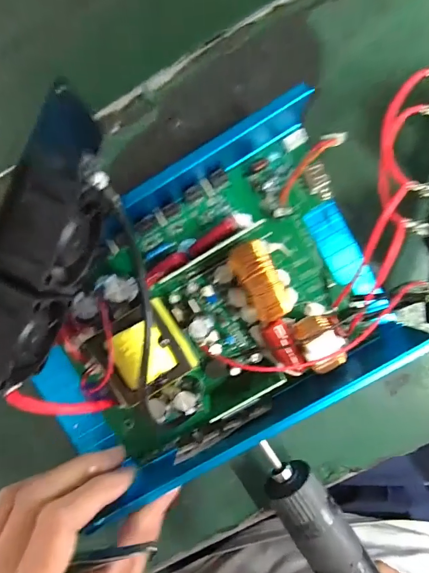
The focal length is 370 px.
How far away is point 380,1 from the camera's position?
229 mm

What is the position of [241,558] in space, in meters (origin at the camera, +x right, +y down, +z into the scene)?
(0.029, 0.283, 0.353)

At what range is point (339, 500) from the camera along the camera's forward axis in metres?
0.378

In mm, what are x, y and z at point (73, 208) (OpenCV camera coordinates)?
(-52, -28, 142)

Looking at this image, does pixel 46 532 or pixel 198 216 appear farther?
pixel 198 216

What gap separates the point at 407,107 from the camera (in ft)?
0.599

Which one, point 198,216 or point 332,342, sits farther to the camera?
point 198,216

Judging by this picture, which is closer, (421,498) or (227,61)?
(227,61)

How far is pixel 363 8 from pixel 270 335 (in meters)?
0.196

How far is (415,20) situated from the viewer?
229mm

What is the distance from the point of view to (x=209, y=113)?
234 mm

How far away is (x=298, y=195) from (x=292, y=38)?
92 millimetres

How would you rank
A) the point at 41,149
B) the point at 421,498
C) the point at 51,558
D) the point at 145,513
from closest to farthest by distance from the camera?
the point at 41,149, the point at 51,558, the point at 145,513, the point at 421,498

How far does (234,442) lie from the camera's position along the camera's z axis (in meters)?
0.202

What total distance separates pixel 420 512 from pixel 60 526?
1.233ft

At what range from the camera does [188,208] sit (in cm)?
21.7

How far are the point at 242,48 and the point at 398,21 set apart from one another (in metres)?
0.091

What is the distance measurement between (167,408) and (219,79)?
0.195 meters

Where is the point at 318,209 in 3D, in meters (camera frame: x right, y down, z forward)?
(0.062, -0.044, 0.224)

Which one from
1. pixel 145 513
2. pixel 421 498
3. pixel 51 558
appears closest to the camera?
pixel 51 558

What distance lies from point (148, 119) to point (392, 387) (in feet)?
0.748

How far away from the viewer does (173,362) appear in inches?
7.63

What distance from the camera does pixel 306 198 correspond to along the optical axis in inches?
8.44
